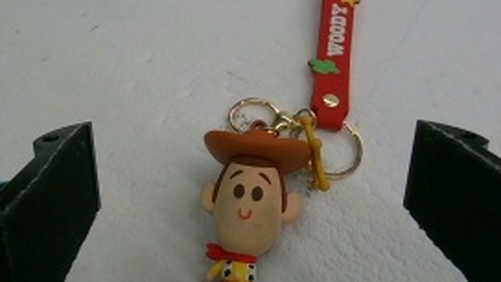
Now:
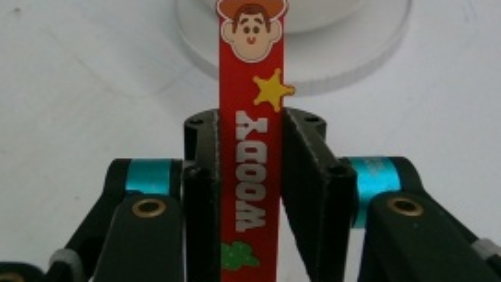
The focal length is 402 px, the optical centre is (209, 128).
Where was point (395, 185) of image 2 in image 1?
on the gripper
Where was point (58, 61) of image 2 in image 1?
out of view
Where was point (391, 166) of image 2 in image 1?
on the gripper
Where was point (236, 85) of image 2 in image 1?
moved
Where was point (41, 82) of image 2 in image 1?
out of view
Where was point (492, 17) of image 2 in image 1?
out of view
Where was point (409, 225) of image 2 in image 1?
on the gripper
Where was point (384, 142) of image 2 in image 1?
out of view
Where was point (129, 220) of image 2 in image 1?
on the gripper
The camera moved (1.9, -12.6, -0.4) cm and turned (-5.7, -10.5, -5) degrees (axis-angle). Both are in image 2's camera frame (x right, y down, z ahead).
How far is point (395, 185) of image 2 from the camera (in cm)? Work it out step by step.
Same point in image 1: it moves with the camera, so can't triangulate
Estimated depth ≈ 7.8 cm
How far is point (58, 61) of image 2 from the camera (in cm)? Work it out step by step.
Same point in image 1: out of view, so can't triangulate
Estimated depth ≈ 29.8 cm
